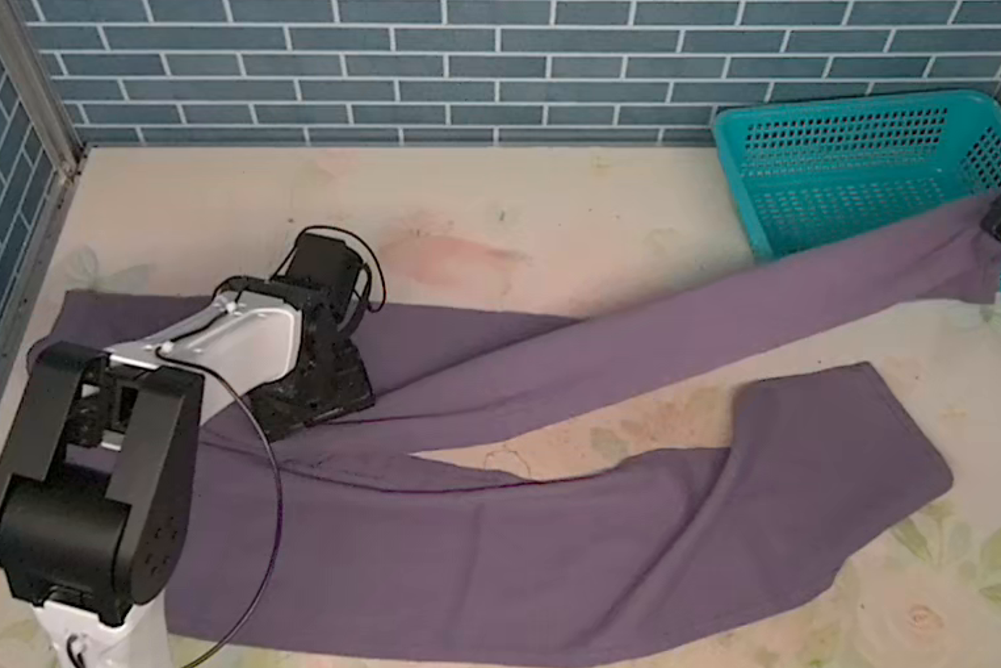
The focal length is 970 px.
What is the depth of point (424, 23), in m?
1.12
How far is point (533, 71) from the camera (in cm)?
118.2
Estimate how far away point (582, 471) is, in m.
0.95
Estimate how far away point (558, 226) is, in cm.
115.3
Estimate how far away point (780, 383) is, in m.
1.02
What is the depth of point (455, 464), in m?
0.95
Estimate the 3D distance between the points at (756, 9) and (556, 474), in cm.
57.3
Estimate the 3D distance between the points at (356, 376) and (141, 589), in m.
0.40
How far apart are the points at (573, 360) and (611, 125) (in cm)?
42.6
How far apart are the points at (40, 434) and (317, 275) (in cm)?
32.2
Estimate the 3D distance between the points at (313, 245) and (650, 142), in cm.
57.7
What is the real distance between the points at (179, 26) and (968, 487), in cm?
97.5
